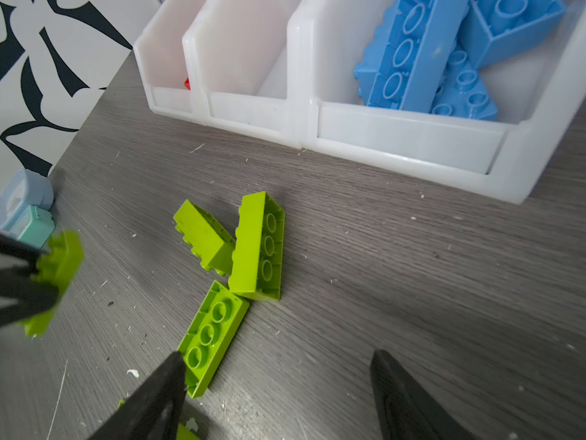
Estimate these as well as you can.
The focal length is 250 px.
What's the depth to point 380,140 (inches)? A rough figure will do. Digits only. 5
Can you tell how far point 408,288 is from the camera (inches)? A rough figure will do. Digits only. 5
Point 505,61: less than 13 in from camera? Yep
